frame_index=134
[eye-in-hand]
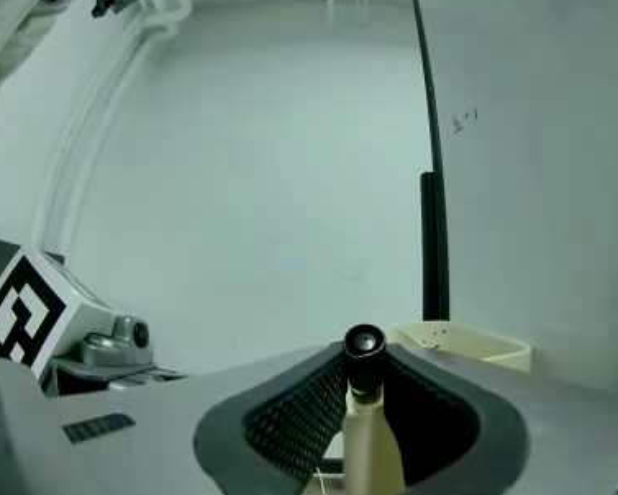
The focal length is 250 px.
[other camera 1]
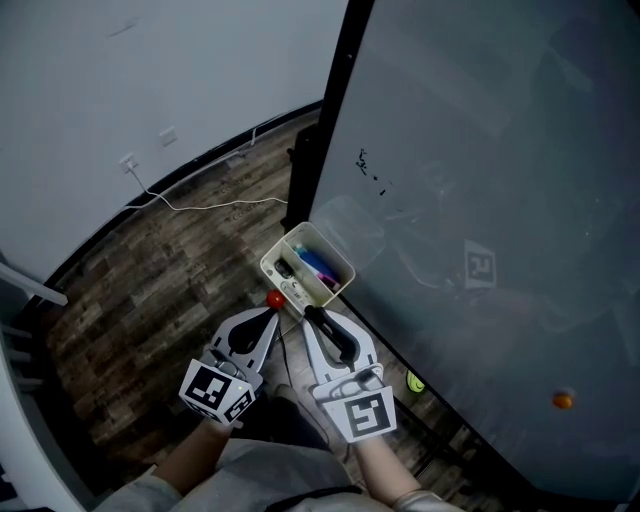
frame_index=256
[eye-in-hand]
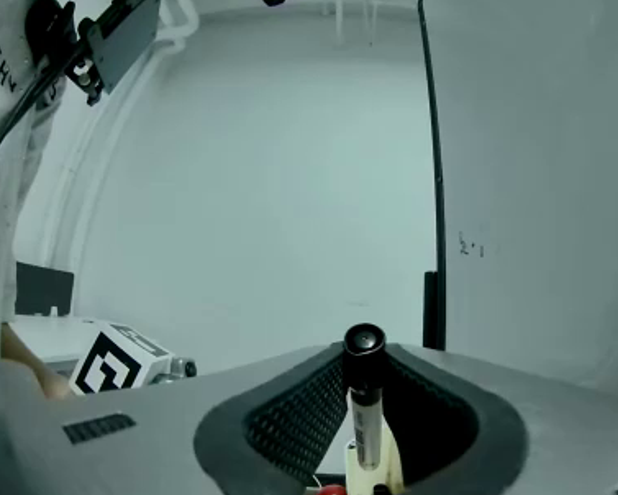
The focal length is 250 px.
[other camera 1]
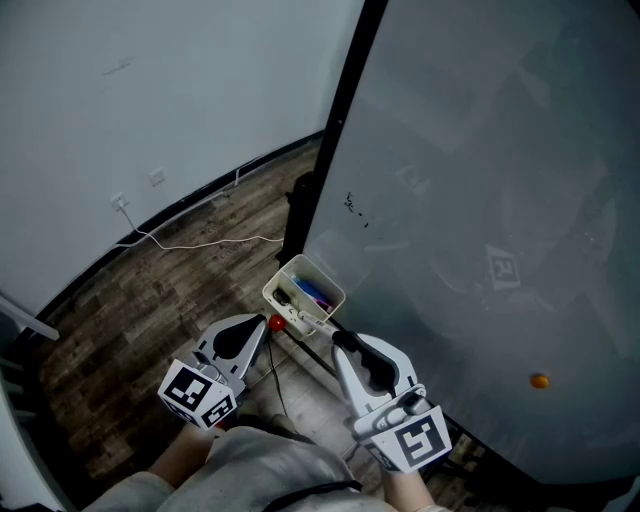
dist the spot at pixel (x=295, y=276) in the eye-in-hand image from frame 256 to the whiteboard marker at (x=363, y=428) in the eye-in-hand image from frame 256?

Roughly 152 cm.

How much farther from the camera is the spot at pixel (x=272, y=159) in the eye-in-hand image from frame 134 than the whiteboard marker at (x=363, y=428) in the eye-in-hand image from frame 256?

162 cm.

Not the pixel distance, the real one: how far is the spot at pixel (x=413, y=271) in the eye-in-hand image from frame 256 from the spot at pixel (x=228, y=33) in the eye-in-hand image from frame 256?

Roughly 316 cm.

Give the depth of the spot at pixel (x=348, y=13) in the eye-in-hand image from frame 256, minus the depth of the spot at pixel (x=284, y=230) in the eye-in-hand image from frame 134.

42 cm.

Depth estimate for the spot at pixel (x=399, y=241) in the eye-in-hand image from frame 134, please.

Roughly 152 cm.

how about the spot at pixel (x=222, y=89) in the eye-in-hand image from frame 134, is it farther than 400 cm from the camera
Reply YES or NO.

NO.

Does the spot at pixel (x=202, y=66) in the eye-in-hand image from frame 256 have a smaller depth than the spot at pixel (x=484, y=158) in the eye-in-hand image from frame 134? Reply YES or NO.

NO.

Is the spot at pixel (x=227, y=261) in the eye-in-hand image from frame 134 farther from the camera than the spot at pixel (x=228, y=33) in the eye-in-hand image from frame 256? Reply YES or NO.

NO.

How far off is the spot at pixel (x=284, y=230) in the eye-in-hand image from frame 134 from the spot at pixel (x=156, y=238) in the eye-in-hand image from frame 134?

Roughly 99 cm.

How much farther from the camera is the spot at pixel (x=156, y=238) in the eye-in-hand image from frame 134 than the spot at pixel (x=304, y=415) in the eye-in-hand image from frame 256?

170 cm.

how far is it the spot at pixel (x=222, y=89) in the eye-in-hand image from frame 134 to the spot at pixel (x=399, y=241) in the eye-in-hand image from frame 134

Roughly 198 cm.

